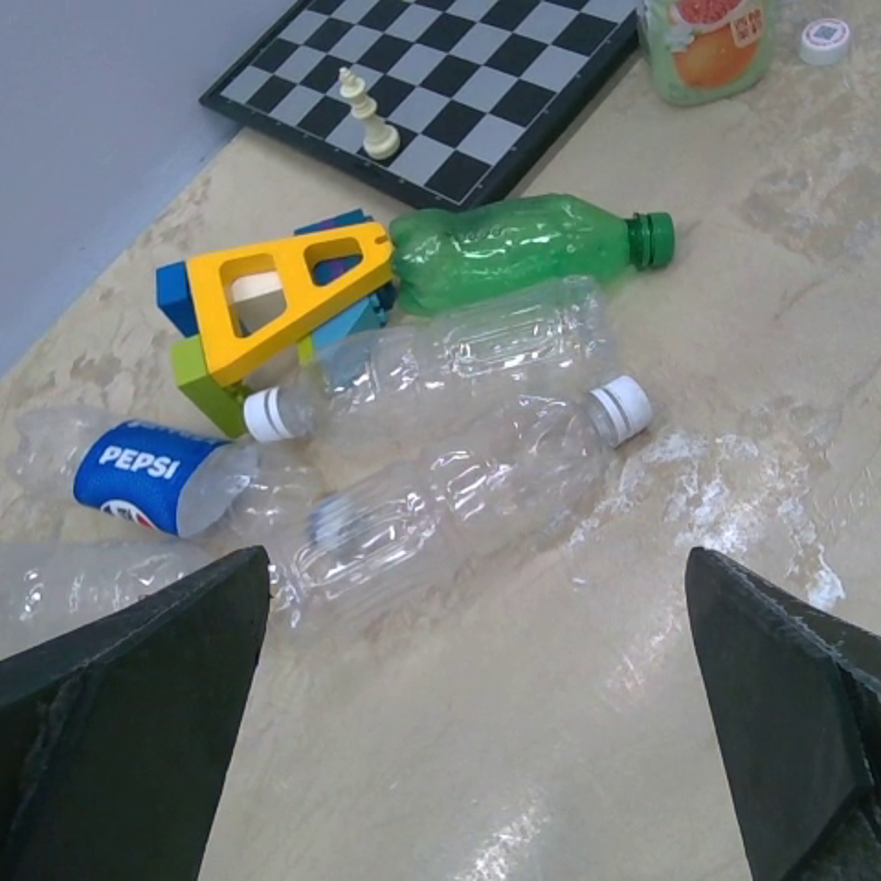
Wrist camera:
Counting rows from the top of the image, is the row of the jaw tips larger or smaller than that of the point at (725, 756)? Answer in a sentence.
The row number is smaller for the jaw tips.
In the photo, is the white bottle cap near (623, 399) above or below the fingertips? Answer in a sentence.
In the photo, the white bottle cap near (623, 399) is above the fingertips.
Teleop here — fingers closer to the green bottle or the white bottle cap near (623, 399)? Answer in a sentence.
Of the green bottle and the white bottle cap near (623, 399), the fingers are closer to the white bottle cap.
